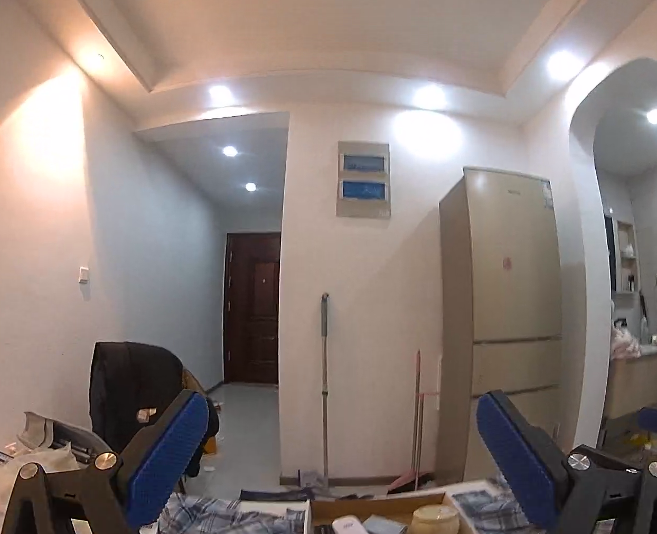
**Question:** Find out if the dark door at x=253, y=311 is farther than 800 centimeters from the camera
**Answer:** no

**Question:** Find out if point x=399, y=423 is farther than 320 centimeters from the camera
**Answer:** no

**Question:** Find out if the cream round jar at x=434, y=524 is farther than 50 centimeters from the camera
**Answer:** no

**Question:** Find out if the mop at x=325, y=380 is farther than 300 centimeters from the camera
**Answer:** no

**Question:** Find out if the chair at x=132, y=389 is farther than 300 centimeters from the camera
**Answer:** no

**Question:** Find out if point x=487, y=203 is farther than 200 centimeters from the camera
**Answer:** no

